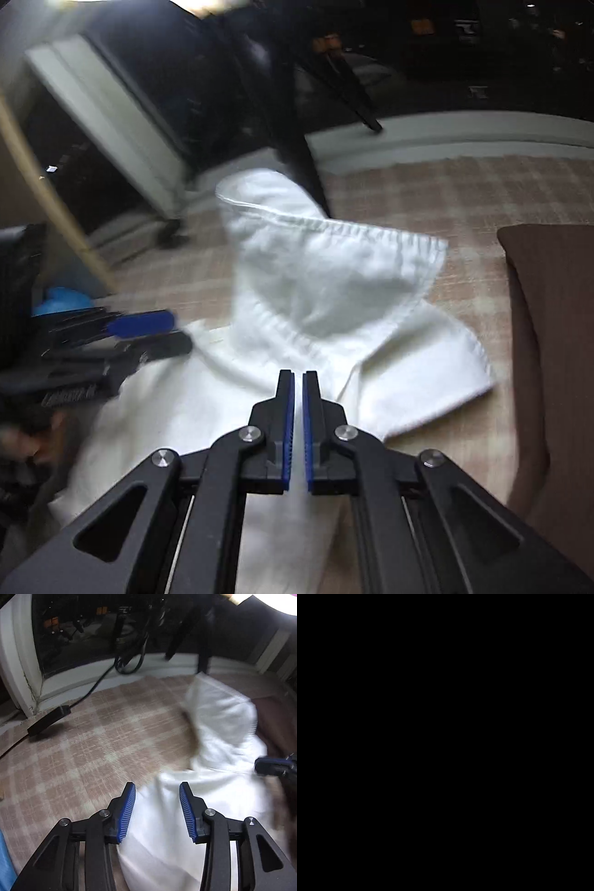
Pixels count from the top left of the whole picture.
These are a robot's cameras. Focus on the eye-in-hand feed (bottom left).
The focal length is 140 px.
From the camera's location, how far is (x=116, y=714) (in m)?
0.179

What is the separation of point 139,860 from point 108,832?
70 millimetres

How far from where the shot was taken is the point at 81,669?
19.6 centimetres

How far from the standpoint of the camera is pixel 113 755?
0.150 metres

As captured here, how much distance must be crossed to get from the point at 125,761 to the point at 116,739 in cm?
3.0

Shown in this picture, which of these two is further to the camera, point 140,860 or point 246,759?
point 246,759

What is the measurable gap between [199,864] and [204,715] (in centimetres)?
17.1

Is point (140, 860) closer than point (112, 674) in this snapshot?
Yes

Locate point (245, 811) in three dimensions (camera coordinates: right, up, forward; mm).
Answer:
(120, -85, 128)

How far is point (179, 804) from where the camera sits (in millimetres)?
126

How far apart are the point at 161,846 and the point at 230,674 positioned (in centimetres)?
44.1

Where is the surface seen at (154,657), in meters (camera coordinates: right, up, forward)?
(0.008, 0.173, 0.249)

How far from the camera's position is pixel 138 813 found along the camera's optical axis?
12.1 cm

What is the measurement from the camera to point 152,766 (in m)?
0.151

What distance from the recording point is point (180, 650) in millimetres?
273

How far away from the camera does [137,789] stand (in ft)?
0.445

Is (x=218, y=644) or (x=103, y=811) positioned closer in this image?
(x=103, y=811)
